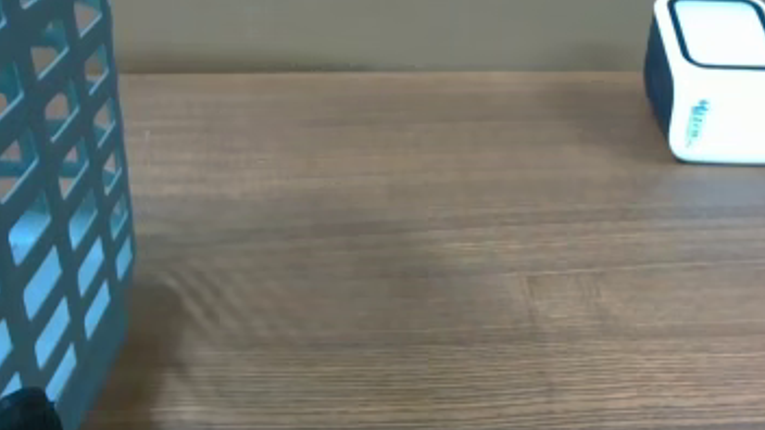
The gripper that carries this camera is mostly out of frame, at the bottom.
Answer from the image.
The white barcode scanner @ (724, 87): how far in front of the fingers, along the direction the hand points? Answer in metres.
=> 0.378 metres
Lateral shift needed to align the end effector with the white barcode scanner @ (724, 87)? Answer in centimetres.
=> 19.5 centimetres right
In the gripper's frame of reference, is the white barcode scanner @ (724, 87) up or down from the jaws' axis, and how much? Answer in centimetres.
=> 8.2 centimetres down
